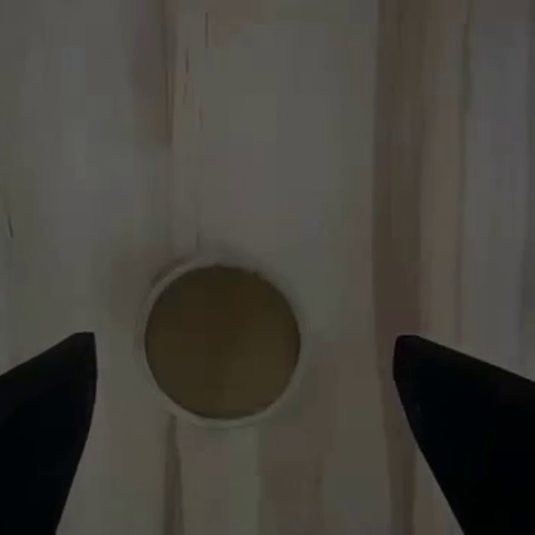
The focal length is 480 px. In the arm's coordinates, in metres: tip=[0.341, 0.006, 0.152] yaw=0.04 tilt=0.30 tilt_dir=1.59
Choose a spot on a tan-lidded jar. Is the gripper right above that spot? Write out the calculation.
Tan-lidded jar: at (223, 341)
Where the gripper would land: (240, 316)
Offset right in the picture ≈ -0.005 m
Offset up in the picture ≈ -0.008 m
Picture right, in the arm's axes = (cos(yaw), sin(yaw)) = (cos(0.04), sin(0.04)) = (0.999, 0.040)
Picture up, in the arm's axes = (-sin(yaw), cos(yaw)) = (-0.040, 0.999)
Move = offset right × picture right + offset up × picture up = -0.005 × (0.999, 0.040) + (-0.008) × (-0.040, 0.999) = (-0.005, -0.008) m
Goal = tip + move = (0.341, 0.006) + (-0.005, -0.008) = (0.336, -0.002) m
Distance to move = √((-0.005)² + (-0.008)²) = 0.009 m
Lined up (within 0.02 m)? 0.009 < 0.02, so yes
